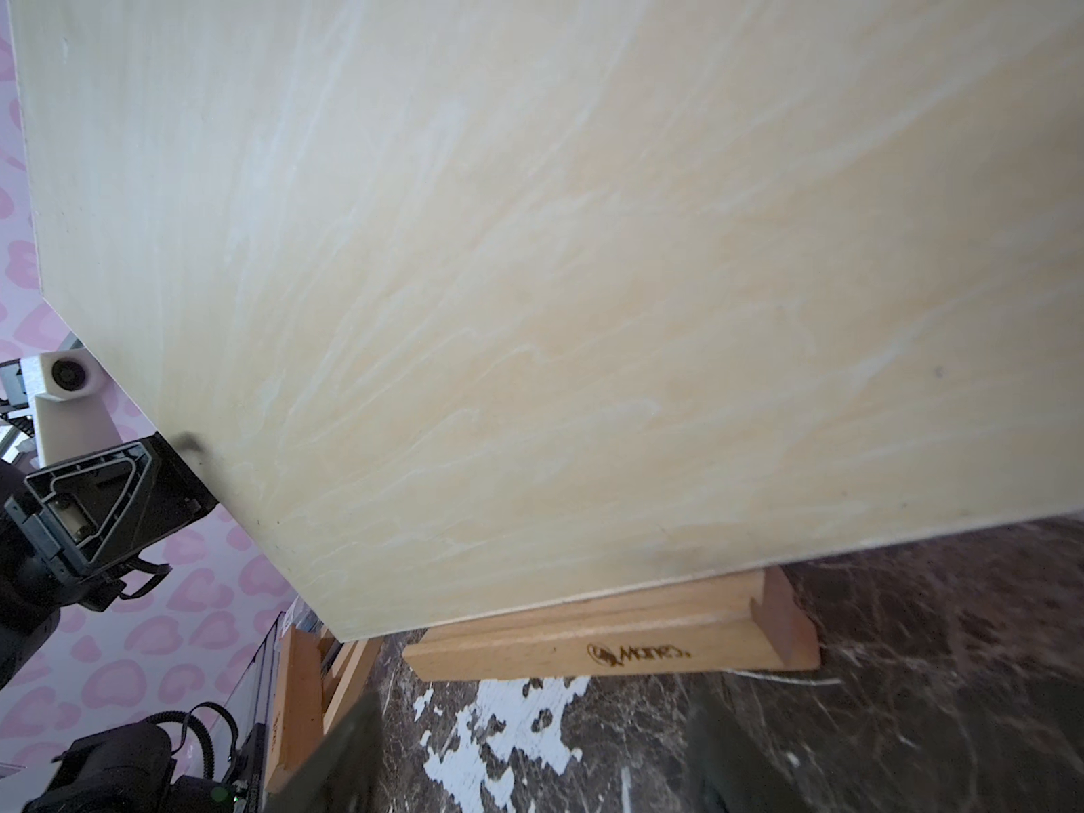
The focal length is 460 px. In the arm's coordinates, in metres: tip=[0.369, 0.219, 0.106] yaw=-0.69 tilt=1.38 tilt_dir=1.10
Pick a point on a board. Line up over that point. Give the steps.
Board: at (564, 300)
Where the gripper would land: (796, 759)
Error right in the picture ≈ 0.034 m, after correcting for the viewing angle (in raw pixels, the point is left of the landing spot)
Error up in the picture ≈ 0.062 m
Picture right, in the arm's axes = (cos(yaw), sin(yaw)) = (cos(-0.69), sin(-0.69)) = (0.771, -0.637)
Picture up, in the arm's axes = (-sin(yaw), cos(yaw)) = (0.637, 0.771)
Move = error right × picture right + error up × picture up = 0.034 × (0.771, -0.637) + 0.062 × (0.637, 0.771) = (0.066, 0.026) m
Goal = tip + move = (0.369, 0.219) + (0.066, 0.026) = (0.435, 0.245) m
Length of the move = √(0.066² + 0.026²) = 0.071 m
Lined up before the move (within 0.02 m)? 0.071 ≥ 0.02, so no
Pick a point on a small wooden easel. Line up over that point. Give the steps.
Small wooden easel: at (726, 622)
Where the gripper would land: (796, 759)
Error right in the picture ≈ 0.017 m, after correcting for the viewing angle (in raw pixels, the point is left of the landing spot)
Error up in the picture ≈ 0.018 m
Picture right, in the arm's axes = (cos(yaw), sin(yaw)) = (cos(-0.69), sin(-0.69)) = (0.771, -0.637)
Picture up, in the arm's axes = (-sin(yaw), cos(yaw)) = (0.637, 0.771)
Move = error right × picture right + error up × picture up = 0.017 × (0.771, -0.637) + 0.018 × (0.637, 0.771) = (0.025, 0.003) m
Goal = tip + move = (0.369, 0.219) + (0.025, 0.003) = (0.394, 0.222) m
Length of the move = √(0.025² + 0.003²) = 0.025 m
Lined up before the move (within 0.02 m)? 0.025 ≥ 0.02, so no
